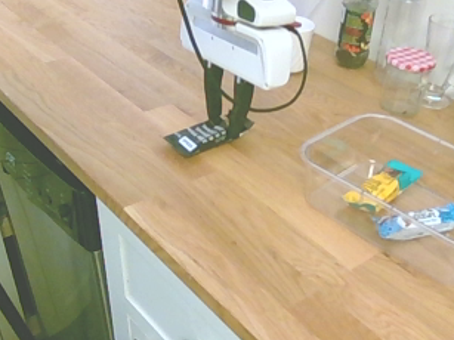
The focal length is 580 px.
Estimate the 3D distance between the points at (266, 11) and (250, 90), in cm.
12.9
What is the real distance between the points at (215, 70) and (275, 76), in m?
0.124
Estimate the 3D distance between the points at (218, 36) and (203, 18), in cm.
4.0
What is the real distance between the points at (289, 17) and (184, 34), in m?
0.190
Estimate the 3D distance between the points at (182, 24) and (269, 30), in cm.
17.9
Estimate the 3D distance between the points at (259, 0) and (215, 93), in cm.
17.1
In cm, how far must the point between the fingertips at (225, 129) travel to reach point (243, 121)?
3.9
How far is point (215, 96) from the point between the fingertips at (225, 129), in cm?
5.0
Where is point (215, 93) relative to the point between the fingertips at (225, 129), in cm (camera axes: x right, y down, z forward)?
-1.3, -4.9, -1.9
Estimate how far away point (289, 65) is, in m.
0.740
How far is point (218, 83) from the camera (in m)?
0.829
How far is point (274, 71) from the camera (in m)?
0.726
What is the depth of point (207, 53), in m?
0.803
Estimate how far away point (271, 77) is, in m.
0.727
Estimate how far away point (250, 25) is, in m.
0.714
